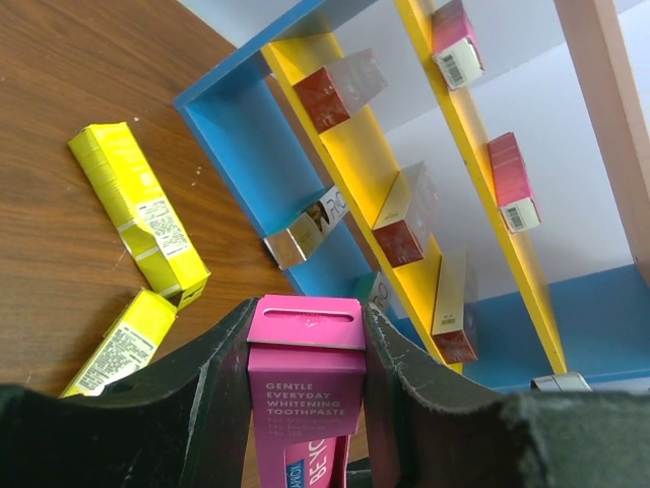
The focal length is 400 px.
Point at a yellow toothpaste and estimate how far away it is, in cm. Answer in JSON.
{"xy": [132, 341], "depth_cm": 29.5}
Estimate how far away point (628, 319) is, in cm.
49.3
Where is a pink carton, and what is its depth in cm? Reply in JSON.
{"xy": [308, 343], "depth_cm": 12.6}
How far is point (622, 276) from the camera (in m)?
0.558
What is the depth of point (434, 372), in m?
0.084
